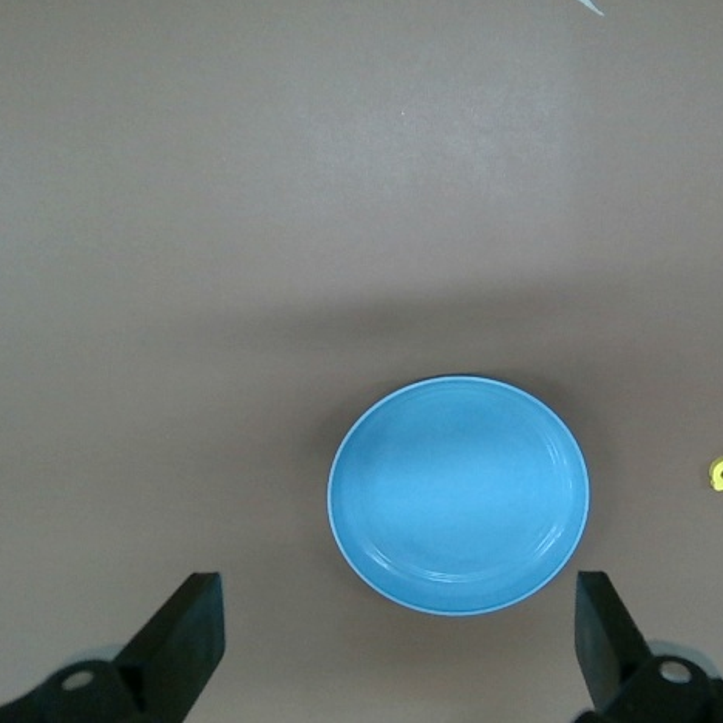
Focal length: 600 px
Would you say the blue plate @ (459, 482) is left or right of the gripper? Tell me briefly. Going by the photo, right.
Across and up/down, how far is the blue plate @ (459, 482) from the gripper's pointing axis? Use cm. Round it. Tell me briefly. Move 3cm right and 6cm down.
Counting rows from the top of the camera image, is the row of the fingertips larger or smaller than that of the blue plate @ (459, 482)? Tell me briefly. The row number is larger for the fingertips.
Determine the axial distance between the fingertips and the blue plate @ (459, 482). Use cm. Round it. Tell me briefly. Still 30cm.
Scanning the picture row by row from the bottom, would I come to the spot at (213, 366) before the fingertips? No.
